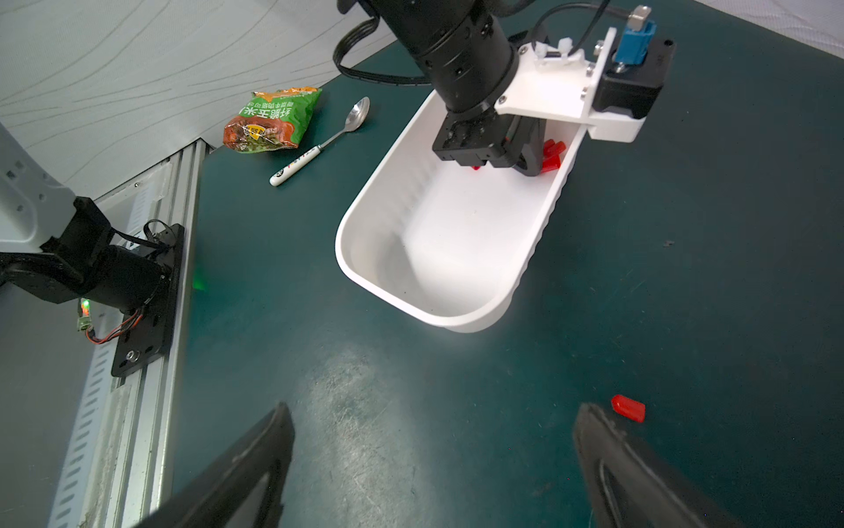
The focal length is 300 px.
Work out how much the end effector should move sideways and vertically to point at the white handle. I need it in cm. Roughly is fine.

20 cm to the left, 1 cm up

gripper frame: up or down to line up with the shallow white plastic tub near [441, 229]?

Down

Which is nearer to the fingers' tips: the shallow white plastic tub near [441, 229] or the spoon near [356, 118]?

The shallow white plastic tub

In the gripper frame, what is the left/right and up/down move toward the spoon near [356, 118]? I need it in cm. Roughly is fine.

11 cm to the left, 6 cm up

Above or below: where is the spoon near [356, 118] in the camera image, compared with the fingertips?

Above

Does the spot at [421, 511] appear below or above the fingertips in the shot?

Below

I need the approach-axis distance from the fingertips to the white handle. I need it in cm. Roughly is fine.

About 39 cm

